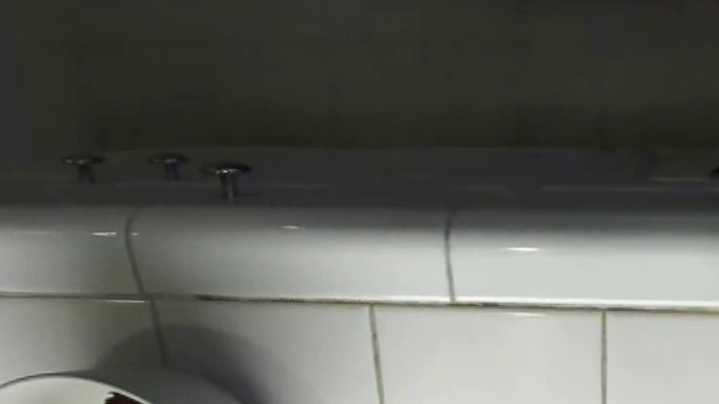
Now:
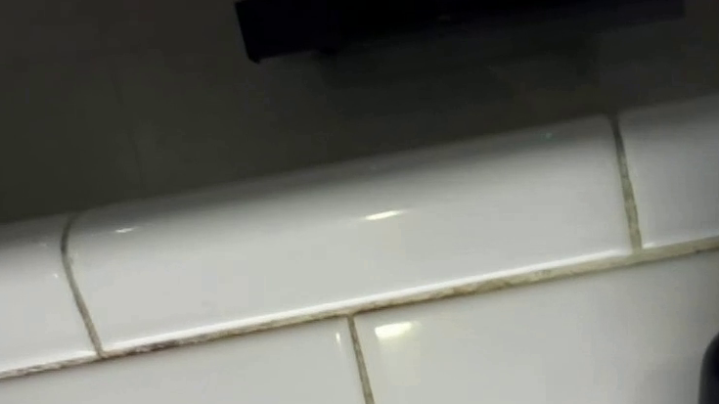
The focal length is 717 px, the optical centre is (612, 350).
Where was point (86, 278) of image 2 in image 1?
[456, 257]
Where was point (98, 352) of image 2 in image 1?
[451, 300]
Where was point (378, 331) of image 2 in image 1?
[619, 322]
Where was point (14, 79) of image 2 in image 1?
out of view
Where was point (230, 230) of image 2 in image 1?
[545, 246]
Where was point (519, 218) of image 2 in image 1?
out of view
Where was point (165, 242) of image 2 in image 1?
[506, 245]
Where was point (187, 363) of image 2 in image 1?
[502, 317]
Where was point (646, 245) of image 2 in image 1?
out of view
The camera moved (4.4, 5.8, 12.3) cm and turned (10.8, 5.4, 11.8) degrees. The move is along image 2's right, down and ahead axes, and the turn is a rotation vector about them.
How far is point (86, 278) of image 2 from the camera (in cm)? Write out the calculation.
Match in image 1: (456, 257)
Lens distortion: small
With the camera's turn undone = (456, 257) rotated by (-10.8, -5.4, -11.8) degrees = (382, 433)
Shift in x = 382 - 86 = 296 px
Pixels from centre = 382 - 612 = -230 px
Depth = (focal length * move right - pixels from centre * move ahead) / shift = (717 * 4.4 - (-230) * 12.3) / 296 = (3154.8 - (-2829)) / 296 = 5983.8 / 296 = 20.2 cm
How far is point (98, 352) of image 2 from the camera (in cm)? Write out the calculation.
Match in image 1: (451, 300)
Lens distortion: small
With the camera's turn undone = (451, 300) rotated by (-10.8, -5.4, -11.8) degrees = (384, 478)
Shift in x = 384 - 98 = 286 px
Pixels from centre = 384 - 612 = -228 px
Depth = (focal length * move right - pixels from centre * move ahead) / shift = (717 * 4.4 - (-228) * 12.3) / 286 = (3154.8 - (-2804.4)) / 286 = 5959.2 / 286 = 20.8 cm
